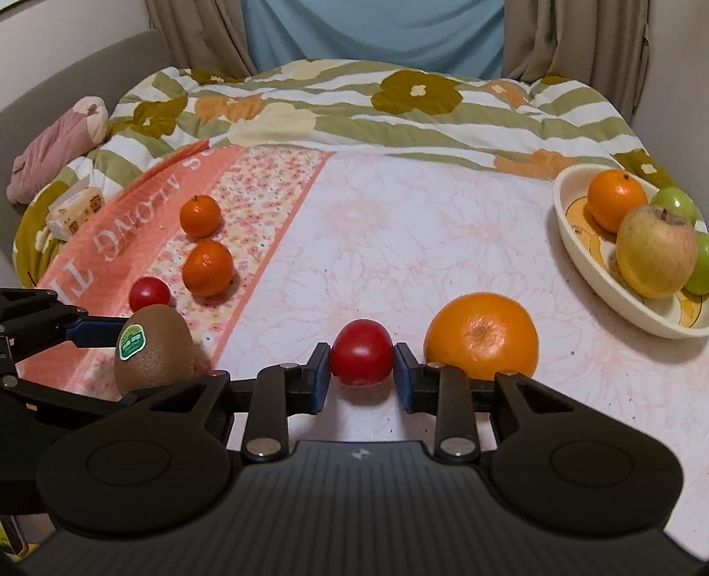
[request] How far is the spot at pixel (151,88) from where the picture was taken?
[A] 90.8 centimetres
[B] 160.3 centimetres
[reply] [A]
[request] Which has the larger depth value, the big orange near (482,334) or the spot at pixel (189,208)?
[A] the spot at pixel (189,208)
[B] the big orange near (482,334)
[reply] [A]
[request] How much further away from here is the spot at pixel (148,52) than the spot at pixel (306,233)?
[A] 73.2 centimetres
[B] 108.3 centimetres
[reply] [A]
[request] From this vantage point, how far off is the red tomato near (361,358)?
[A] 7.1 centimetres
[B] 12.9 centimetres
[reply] [B]
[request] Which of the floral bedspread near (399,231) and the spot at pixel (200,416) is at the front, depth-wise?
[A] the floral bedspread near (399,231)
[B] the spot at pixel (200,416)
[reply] [B]
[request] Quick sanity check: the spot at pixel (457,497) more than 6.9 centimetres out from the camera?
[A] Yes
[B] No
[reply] [B]
